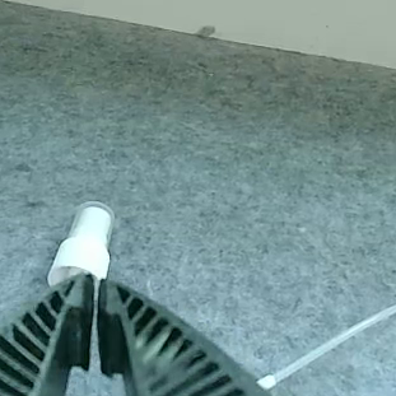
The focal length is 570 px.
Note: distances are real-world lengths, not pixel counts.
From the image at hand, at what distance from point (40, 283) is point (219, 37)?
0.871ft

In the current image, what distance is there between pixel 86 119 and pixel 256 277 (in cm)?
13.9

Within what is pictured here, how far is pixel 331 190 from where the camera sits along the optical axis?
321 millimetres

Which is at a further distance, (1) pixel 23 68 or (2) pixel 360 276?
(1) pixel 23 68

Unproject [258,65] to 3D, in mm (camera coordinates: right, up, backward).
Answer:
(43, 94, -410)

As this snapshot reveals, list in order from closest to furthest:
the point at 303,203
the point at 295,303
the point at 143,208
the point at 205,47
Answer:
the point at 295,303 → the point at 143,208 → the point at 303,203 → the point at 205,47

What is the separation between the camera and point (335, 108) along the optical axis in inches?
15.17

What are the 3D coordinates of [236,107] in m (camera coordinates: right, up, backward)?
(0.024, 0.057, -0.366)

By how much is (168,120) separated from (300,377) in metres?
0.17

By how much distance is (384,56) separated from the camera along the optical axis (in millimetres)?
439

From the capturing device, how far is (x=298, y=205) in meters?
0.31

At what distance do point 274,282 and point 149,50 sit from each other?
0.21m

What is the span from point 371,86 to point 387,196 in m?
0.12

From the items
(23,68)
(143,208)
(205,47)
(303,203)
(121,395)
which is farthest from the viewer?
(205,47)

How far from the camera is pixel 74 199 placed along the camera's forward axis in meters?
0.28

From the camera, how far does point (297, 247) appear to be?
28.3cm

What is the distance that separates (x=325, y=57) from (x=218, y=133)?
13.8 centimetres

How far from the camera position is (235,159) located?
12.84 inches

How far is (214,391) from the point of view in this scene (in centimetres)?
9.4

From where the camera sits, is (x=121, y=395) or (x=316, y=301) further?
(x=316, y=301)

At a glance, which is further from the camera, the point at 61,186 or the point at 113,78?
the point at 113,78

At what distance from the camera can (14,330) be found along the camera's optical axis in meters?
0.11

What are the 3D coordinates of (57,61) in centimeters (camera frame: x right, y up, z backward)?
(-9.2, 9.0, -36.7)
